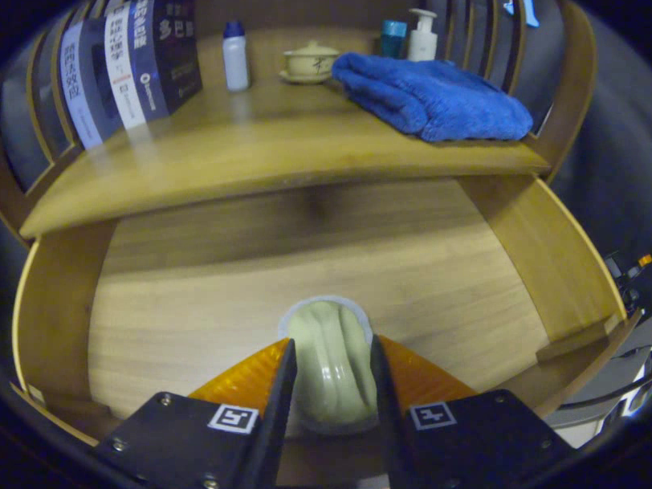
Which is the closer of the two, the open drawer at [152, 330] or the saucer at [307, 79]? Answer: the open drawer
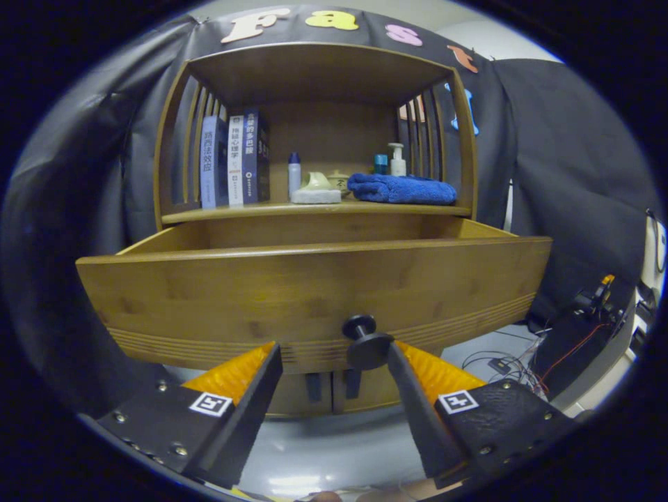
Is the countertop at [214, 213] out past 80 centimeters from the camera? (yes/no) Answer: no
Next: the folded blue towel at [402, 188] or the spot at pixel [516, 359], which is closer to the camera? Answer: the folded blue towel at [402, 188]
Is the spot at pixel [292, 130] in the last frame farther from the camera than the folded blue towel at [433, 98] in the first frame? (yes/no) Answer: yes
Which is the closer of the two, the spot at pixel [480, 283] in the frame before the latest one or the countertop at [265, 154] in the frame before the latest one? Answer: the countertop at [265, 154] in the frame before the latest one
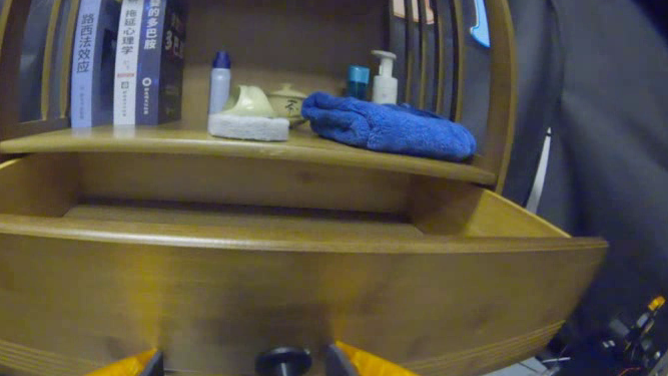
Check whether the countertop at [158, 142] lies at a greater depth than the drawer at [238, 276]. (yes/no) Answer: yes
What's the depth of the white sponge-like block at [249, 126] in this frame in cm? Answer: 29.3 centimeters
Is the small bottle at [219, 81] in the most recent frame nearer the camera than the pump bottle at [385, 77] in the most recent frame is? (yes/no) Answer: yes
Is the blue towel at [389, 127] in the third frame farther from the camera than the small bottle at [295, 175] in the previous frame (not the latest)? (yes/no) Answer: no
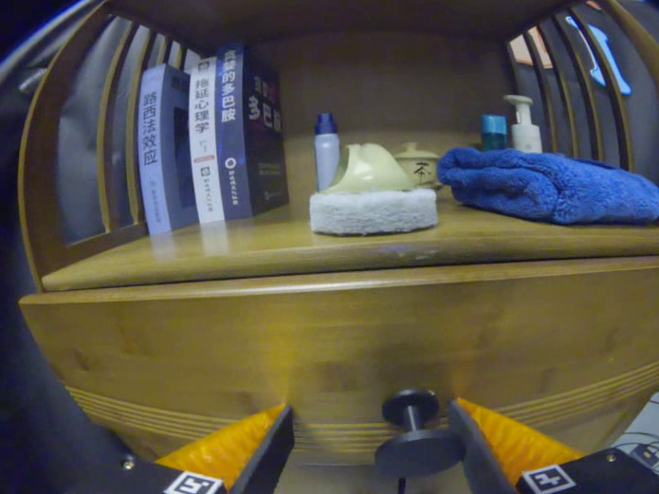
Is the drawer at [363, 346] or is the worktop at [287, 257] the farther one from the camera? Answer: the worktop
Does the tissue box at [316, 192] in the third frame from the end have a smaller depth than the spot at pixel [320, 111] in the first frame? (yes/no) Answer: no
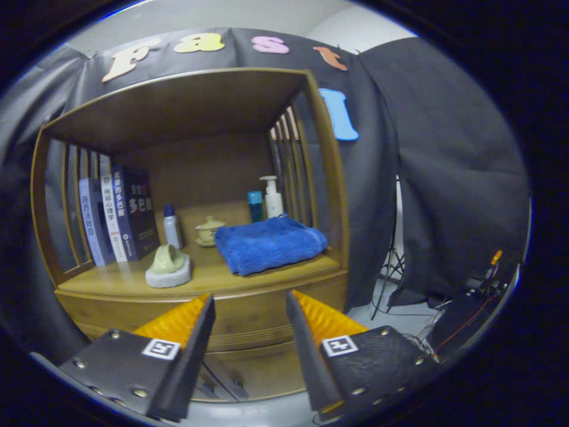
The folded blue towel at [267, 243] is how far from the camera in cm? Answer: 29.6 centimeters
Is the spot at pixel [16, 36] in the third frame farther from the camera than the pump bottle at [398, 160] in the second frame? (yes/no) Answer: no
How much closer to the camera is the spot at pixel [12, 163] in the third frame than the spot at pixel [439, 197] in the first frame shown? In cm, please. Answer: 13.7 centimeters
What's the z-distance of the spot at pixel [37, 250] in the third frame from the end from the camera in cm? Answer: 9.2 centimeters
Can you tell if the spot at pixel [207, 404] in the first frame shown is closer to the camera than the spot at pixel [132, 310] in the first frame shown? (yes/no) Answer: yes
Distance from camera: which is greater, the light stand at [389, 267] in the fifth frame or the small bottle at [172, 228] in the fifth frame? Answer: the light stand
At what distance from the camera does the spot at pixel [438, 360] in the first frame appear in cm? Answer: 19.7 centimeters
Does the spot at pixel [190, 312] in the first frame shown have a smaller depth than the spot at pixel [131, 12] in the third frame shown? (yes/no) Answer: yes
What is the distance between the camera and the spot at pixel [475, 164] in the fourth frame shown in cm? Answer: 24.4 centimeters
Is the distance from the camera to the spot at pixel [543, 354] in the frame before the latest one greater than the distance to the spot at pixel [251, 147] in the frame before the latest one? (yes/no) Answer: no
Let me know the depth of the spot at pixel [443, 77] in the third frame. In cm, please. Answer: 47.0 centimeters
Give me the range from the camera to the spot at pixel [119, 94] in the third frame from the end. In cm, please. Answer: 38.3 centimeters
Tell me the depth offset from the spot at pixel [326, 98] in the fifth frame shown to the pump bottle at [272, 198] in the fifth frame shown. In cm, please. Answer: -21.4 centimeters
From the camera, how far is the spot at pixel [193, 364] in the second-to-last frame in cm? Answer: 14.0 centimeters
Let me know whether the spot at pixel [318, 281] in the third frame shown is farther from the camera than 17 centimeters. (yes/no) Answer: no
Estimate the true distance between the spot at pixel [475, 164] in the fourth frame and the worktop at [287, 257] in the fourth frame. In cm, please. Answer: 19.6 centimeters
